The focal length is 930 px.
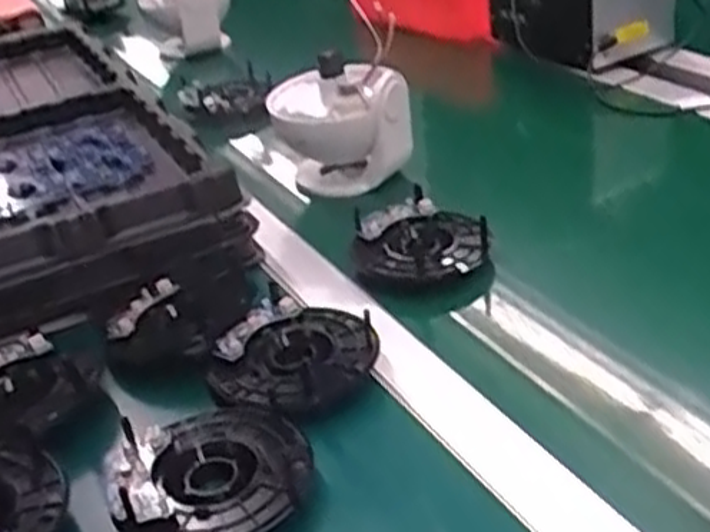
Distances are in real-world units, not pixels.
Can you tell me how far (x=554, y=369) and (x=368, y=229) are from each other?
0.19 meters

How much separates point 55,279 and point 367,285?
0.22m

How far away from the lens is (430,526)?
0.46 m

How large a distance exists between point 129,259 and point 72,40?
0.53 meters

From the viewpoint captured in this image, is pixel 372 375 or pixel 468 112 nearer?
pixel 372 375

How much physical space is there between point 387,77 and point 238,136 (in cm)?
29.3

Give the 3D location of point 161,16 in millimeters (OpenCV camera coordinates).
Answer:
(-265, -341, 1281)

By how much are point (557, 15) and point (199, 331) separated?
2.367 ft

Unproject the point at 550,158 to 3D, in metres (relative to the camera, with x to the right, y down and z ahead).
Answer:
(0.241, -0.133, 1.144)

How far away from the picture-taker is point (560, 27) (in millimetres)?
1110

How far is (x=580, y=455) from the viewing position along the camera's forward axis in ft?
1.69

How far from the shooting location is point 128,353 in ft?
1.94

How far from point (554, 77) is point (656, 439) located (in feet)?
2.04

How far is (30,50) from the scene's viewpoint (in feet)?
3.66

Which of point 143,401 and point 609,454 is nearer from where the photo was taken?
point 609,454

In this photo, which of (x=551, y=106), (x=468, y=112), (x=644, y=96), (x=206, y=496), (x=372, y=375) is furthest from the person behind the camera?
(x=468, y=112)

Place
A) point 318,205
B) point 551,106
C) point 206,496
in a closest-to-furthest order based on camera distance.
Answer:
point 206,496
point 318,205
point 551,106

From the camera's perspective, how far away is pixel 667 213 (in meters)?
1.16

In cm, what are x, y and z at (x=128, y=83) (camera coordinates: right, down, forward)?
(-22.0, -17.7, 91.3)

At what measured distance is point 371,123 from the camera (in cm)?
79.5

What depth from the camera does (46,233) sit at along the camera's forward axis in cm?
64.2

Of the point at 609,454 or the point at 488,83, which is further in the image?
the point at 488,83

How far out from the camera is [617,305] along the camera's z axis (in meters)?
1.25
